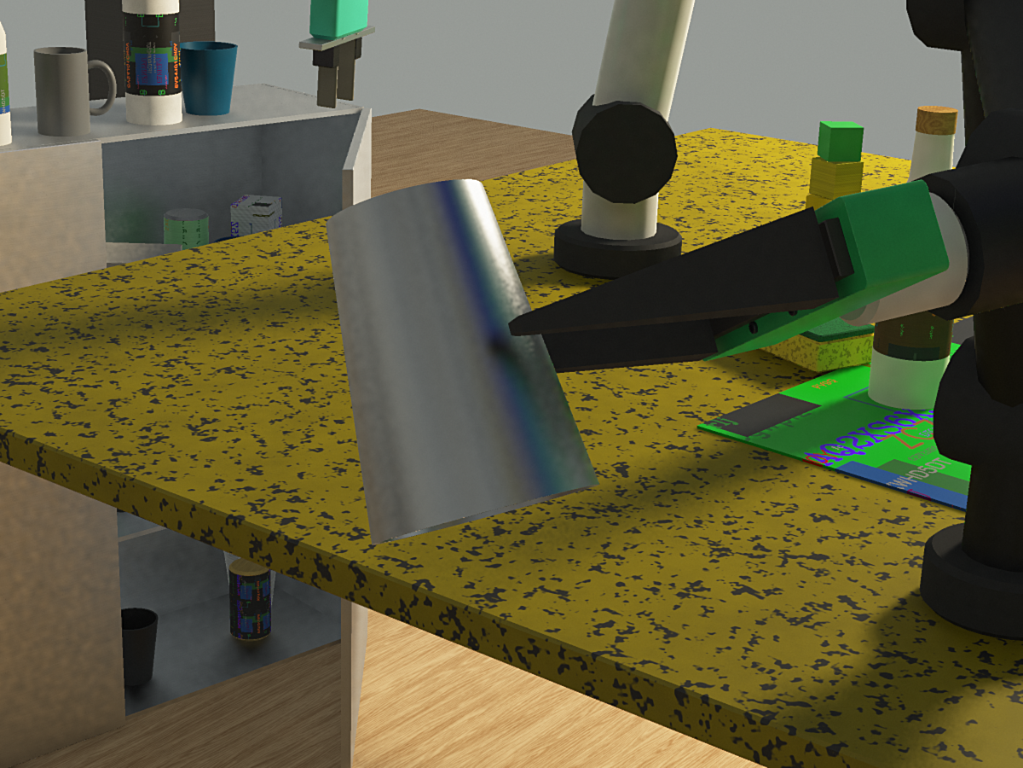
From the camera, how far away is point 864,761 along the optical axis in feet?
2.888

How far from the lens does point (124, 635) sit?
2646 mm

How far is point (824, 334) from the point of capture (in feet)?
4.766

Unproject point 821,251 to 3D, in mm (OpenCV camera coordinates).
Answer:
(107, -46, 610)

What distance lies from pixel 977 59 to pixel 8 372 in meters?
0.862

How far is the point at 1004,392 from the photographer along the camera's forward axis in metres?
0.980

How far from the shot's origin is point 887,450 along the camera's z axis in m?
1.291

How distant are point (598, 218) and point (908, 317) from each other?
0.453 m

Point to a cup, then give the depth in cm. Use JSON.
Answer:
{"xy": [445, 365], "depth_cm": 59.0}

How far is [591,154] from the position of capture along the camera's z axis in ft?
5.557

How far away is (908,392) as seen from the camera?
4.516 feet

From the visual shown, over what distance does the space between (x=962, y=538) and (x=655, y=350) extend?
433 mm

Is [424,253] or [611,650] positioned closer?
[424,253]

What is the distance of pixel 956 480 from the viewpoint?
4.067 ft

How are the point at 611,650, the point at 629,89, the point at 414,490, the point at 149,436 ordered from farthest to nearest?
the point at 629,89 > the point at 149,436 > the point at 611,650 > the point at 414,490

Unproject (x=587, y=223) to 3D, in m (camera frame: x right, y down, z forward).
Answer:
(0.076, -0.160, 1.751)

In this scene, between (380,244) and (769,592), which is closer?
(380,244)

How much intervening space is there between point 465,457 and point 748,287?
0.375ft
